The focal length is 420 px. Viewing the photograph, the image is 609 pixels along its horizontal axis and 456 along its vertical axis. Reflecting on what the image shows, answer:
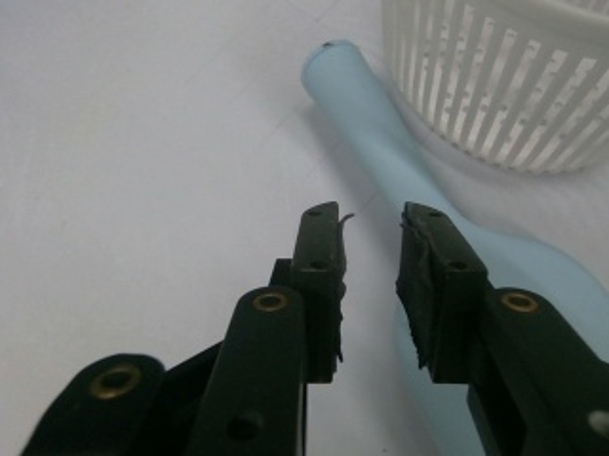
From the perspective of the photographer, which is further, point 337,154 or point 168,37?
point 168,37

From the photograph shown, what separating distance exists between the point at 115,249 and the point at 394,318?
13.3 centimetres

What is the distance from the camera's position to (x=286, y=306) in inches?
2.85

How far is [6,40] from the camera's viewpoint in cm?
26.2

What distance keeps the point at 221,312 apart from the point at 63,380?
2.93 inches

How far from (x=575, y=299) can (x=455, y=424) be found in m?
0.056

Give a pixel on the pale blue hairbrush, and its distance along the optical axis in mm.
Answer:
[392, 162], 157 mm

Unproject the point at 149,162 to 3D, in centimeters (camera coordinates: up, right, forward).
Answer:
(3.3, -7.7, 21.4)

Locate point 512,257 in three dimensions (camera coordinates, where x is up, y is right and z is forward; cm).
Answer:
(-1.0, 7.1, 13.4)

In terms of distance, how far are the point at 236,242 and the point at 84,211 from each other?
0.082m

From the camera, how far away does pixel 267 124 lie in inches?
8.20

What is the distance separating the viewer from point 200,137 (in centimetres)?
21.3

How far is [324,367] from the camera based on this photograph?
82 mm

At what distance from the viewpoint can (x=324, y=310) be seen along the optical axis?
0.258 ft

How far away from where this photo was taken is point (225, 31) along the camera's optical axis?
233 mm

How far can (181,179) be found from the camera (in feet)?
0.681

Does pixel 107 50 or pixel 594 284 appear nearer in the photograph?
pixel 594 284

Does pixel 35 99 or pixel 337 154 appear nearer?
pixel 337 154
